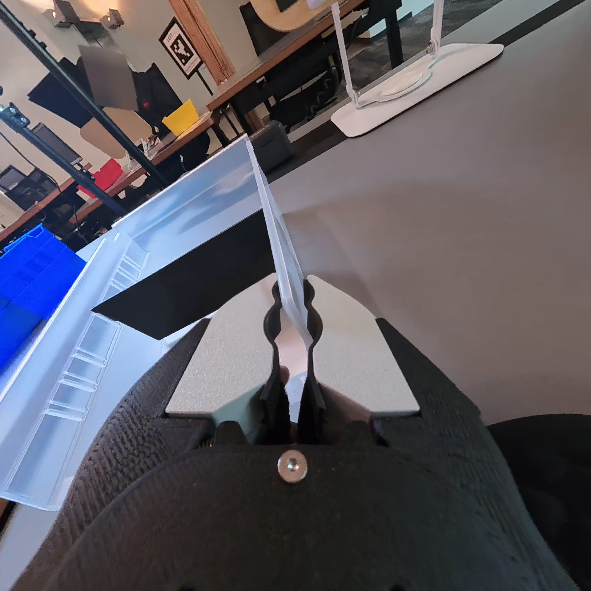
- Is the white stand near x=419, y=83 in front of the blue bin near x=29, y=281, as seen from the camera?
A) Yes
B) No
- A
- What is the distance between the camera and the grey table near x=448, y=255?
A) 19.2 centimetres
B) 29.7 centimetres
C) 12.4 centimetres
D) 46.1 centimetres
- A
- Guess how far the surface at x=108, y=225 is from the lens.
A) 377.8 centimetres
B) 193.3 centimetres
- B
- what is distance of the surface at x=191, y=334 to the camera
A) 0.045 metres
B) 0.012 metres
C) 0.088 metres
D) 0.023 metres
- C
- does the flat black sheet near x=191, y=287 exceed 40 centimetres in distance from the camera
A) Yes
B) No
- B
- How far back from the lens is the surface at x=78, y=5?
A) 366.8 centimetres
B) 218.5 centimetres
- A
